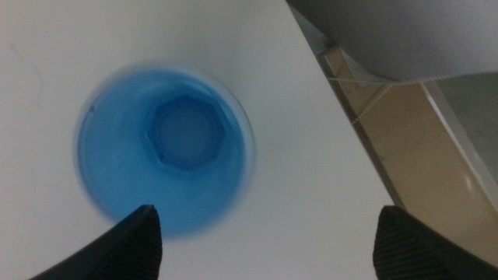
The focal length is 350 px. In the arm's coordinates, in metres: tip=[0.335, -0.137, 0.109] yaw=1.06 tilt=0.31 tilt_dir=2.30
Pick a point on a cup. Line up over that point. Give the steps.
Cup: pixel (166, 149)
Where the gripper would land: (242, 184)
Error right in the image ≈ -0.046 m
Error up in the image ≈ 0.022 m
Image right, in the arm's axes = (cos(yaw), sin(yaw)) = (cos(1.06), sin(1.06)) = (0.489, 0.872)
Image up, in the arm's axes = (-sin(yaw), cos(yaw)) = (-0.872, 0.489)
Move = error right · image right + error up · image up = -0.046 · (0.489, 0.872) + 0.022 · (-0.872, 0.489) = (-0.042, -0.029) m
Target = tip + move = (0.335, -0.137) + (-0.042, -0.029) = (0.293, -0.166) m
Length of the move = √((-0.042)² + (-0.029)²) = 0.051 m
Lined up to begin with (within 0.02 m)? 0.051 ≥ 0.02, so no
